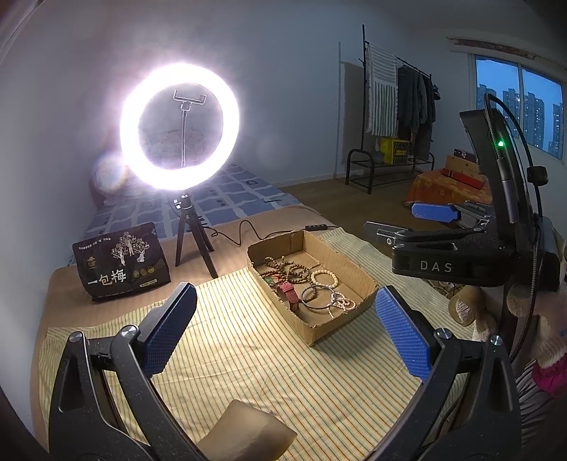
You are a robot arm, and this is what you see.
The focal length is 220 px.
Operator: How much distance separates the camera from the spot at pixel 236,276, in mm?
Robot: 495
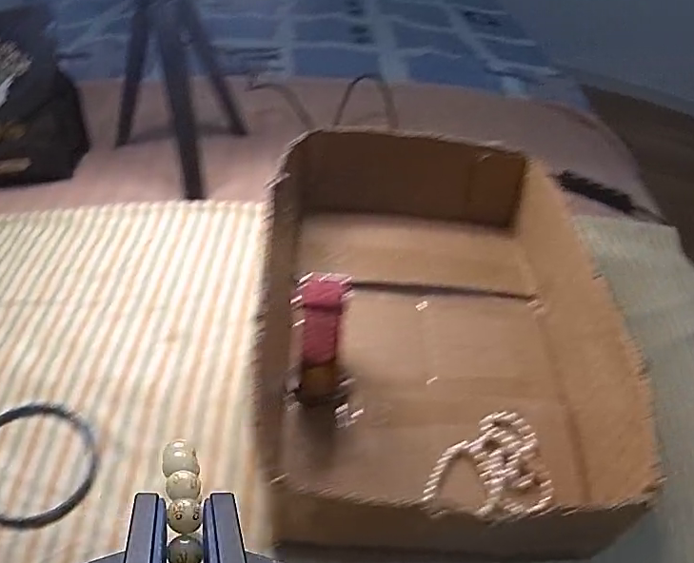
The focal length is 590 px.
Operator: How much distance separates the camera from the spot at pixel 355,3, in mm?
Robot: 957
